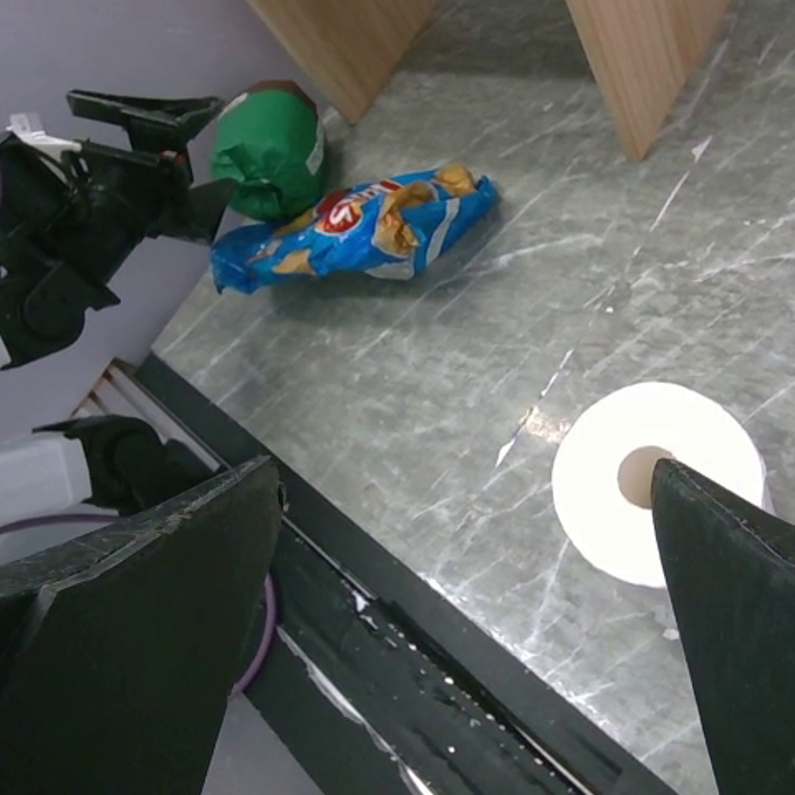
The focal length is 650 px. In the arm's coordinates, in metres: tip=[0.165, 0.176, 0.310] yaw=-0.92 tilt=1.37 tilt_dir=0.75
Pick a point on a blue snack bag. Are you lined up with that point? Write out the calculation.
Blue snack bag: at (386, 227)
Where the gripper would land if it went straight down: (708, 630)
Error right in the picture ~ -0.182 m
Error up in the picture ~ 0.299 m
Picture right, in the arm's axes = (cos(yaw), sin(yaw)) = (cos(-0.92), sin(-0.92)) = (0.606, -0.796)
Picture up, in the arm's axes = (-sin(yaw), cos(yaw)) = (0.796, 0.606)
Move = error right * picture right + error up * picture up = -0.182 * (0.606, -0.796) + 0.299 * (0.796, 0.606) = (0.128, 0.326) m
Goal = tip + move = (0.165, 0.176) + (0.128, 0.326) = (0.293, 0.502) m
Distance to move = sqrt(0.128**2 + 0.326**2) = 0.350 m
Lined up (within 0.02 m)? 0.350 >= 0.02, so no
